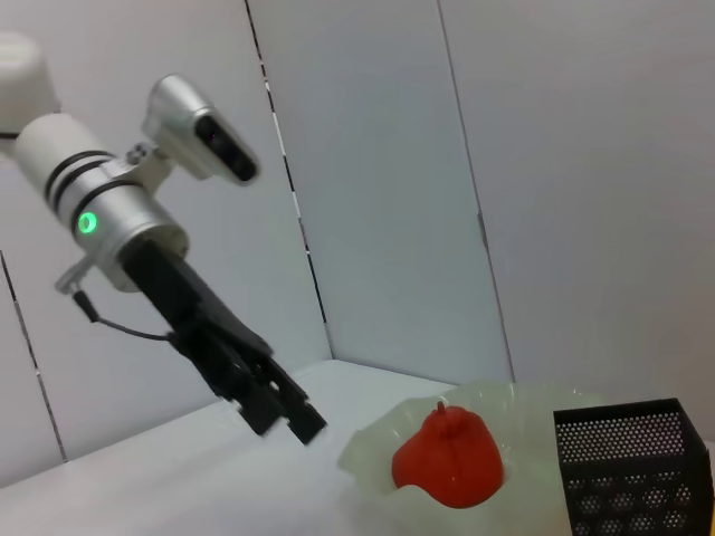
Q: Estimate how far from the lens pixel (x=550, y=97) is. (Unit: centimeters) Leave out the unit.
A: 58.5
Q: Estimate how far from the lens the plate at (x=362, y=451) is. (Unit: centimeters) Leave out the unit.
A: 56.6
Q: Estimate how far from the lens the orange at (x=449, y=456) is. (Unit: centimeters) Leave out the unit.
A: 53.2
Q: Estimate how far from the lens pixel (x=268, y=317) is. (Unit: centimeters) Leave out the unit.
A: 101.7
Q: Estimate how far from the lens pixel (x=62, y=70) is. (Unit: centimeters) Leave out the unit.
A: 87.1
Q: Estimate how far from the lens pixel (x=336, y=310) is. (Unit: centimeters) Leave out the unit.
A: 101.0
